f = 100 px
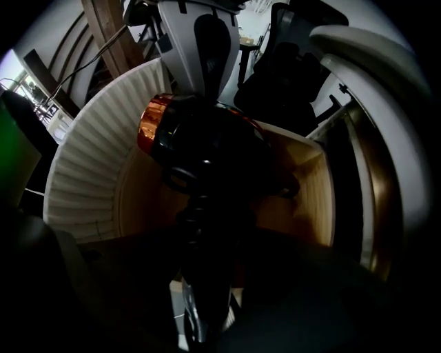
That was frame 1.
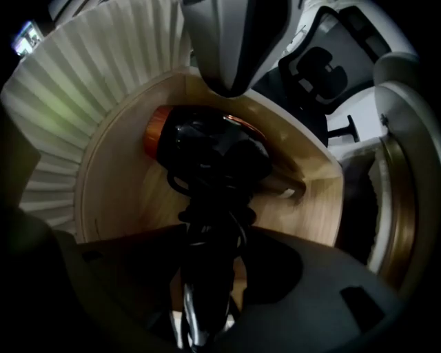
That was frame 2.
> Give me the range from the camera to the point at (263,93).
369 mm
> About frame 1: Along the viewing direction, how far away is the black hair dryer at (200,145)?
92 mm
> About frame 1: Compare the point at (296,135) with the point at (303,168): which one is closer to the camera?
The point at (296,135)
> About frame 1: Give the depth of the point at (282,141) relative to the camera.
141 mm
